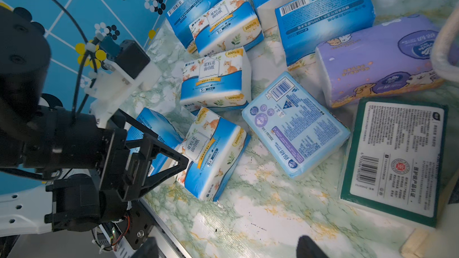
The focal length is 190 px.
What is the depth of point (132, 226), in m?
0.409
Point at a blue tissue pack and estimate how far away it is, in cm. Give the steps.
Pixel: (299, 131)
Edge pixels: (262, 92), (324, 159)
Apparent size = sqrt((324 - 262)**2 + (159 - 92)**2) = 91 px
Actual size ~ 13.5 cm
Depth = focal length * actual size / apparent size = 190 * 13.5 / 91 = 28.2 cm
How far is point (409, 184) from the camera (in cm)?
21.7
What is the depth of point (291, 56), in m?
0.330
